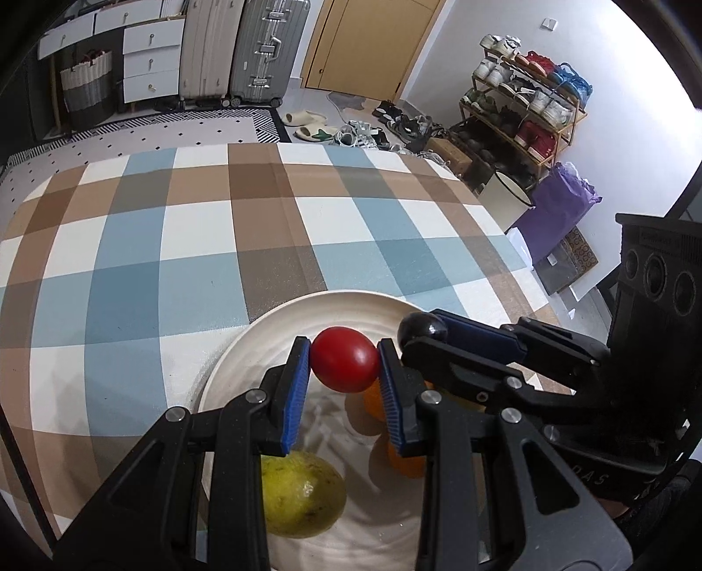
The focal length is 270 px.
In this image, which is closer: the tomato at (344, 366) or the desk at (197, 264)? Reply in plain English.

The tomato is closer.

Which object has the greater depth, the dull yellow-green citrus fruit at (302, 499) or the surface at (383, 142)? Reply in plain English.

The surface at (383, 142) is more distant.

From this vantage point, how far off is the cream ridged plate at (245, 352)? (Unit: mm) Reply in plain English.

152mm from the camera.

Kindly provide the distance between the cream ridged plate at (245, 352) and the shoe rack at (522, 119). (Unit: mm) Reply in plain English.

It's about 1790mm.

I'd like to know the distance between the surface at (320, 120) and the desk at (197, 264). (Unit: mm) Reply in plain English.

Roughly 1654mm.

Need depth of the shoe rack at (522, 119) from the camera. (Unit: mm) Reply in plain English.

It's roughly 1146mm from the lens.

what is distance between the tomato at (344, 366) and the dull yellow-green citrus fruit at (302, 499)
(Unit: mm) Reply in plain English.

Roughly 68mm in a straight line.

What is the depth value of the surface at (166, 122)? (Unit: mm) Reply in plain English.

I'd estimate 1115mm.

